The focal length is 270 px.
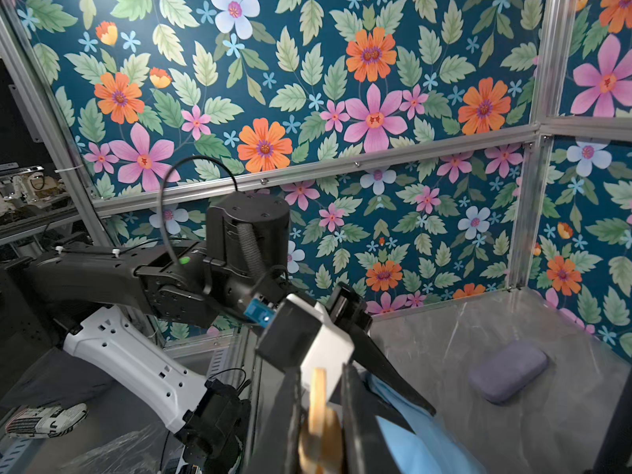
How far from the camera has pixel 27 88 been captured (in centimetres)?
46.2

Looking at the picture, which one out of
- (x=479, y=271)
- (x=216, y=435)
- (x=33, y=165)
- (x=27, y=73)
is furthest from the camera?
(x=479, y=271)

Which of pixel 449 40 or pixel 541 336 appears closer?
pixel 449 40

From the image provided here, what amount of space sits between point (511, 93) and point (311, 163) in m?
0.46

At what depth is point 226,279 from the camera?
0.825 feet

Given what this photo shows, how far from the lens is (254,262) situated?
0.22 metres

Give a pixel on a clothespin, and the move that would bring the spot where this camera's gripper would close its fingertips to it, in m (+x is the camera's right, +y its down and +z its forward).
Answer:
[318,410], offset (0.001, -0.004, -0.022)

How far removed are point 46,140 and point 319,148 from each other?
0.52 metres

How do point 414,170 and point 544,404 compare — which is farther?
point 414,170

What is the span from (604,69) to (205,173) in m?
0.78

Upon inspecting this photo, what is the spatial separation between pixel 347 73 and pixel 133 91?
1.353ft

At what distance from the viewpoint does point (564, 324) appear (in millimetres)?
619

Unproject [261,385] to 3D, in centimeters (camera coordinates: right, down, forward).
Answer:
(-12.1, 30.7, 59.7)

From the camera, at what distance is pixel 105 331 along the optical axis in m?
0.35

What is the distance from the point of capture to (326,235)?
0.67 m

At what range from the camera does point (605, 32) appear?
1.518ft

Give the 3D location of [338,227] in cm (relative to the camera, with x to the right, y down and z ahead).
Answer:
(5.7, -2.3, 66.3)

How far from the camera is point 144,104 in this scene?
50.5 centimetres
